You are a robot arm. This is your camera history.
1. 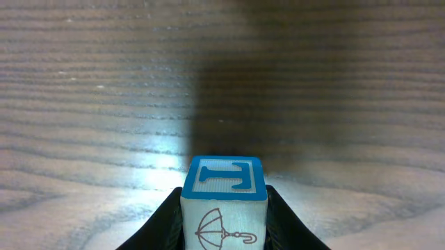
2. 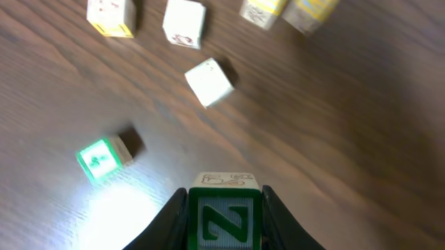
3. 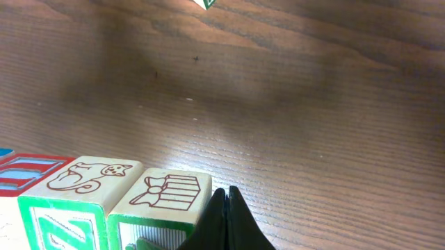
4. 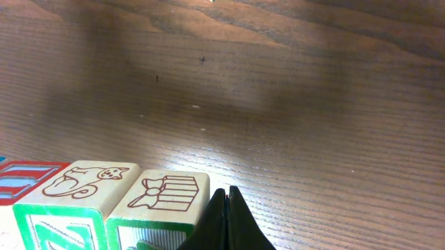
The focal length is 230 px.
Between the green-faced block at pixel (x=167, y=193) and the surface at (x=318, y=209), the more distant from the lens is the surface at (x=318, y=209).
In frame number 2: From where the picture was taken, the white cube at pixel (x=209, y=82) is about 20 cm away.
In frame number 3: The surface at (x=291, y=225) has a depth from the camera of 18 cm.
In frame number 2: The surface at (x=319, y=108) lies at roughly 23 cm from the camera.
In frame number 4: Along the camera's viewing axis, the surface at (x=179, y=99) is 17 cm out.
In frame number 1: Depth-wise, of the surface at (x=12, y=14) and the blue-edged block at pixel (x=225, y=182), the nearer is the blue-edged block at pixel (x=225, y=182).
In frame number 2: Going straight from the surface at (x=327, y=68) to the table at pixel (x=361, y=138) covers 8 cm.
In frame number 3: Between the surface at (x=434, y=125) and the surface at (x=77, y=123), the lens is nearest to the surface at (x=434, y=125).
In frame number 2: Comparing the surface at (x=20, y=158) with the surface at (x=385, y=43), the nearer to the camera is the surface at (x=20, y=158).
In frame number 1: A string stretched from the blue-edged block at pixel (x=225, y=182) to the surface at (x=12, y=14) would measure 12 cm.
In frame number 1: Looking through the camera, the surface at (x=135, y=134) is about 11 cm away.
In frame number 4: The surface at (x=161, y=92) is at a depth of 17 cm.
